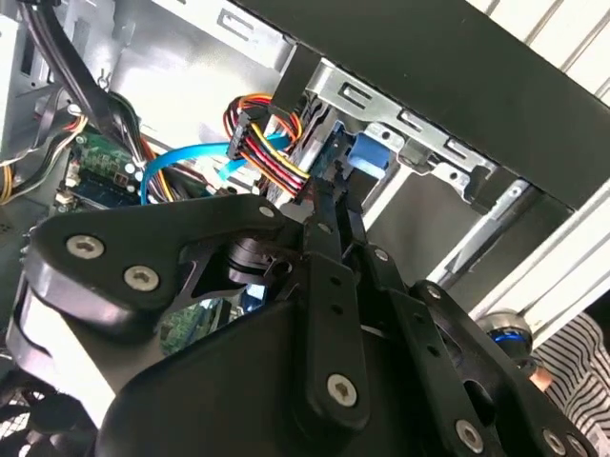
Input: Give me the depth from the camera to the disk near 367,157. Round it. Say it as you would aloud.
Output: Six inches
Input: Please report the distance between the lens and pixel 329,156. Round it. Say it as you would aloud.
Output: Seven inches
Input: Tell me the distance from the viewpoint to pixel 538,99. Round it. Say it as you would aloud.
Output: Five inches
